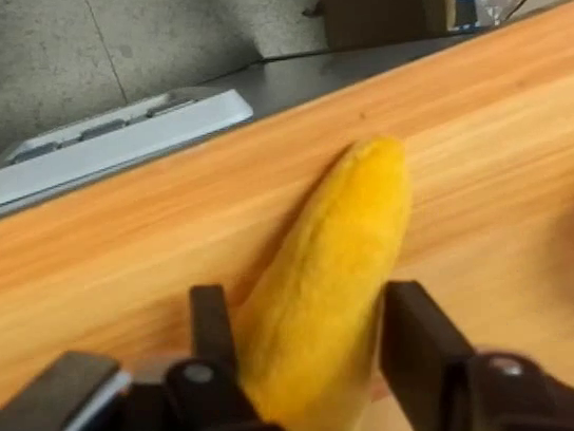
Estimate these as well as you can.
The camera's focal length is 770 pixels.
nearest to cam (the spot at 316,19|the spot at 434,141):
The spot at 434,141.
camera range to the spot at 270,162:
0.185 m.
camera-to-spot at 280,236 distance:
0.188 m.
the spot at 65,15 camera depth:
0.723 m.
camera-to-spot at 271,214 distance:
0.187 m.
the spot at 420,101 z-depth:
0.192 m.
